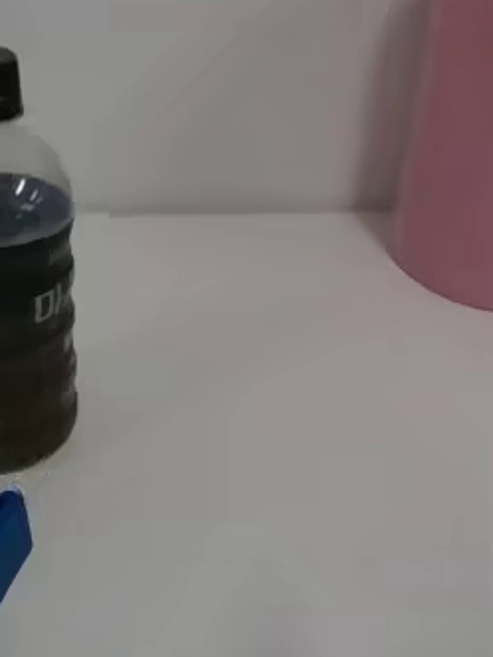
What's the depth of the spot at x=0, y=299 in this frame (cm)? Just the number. 29.2
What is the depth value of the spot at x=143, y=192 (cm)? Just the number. 58.1
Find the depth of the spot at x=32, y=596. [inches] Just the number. 11.6
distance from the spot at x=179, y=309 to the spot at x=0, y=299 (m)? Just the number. 0.183
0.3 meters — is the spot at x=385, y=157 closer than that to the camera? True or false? false
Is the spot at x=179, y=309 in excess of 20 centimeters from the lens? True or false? true
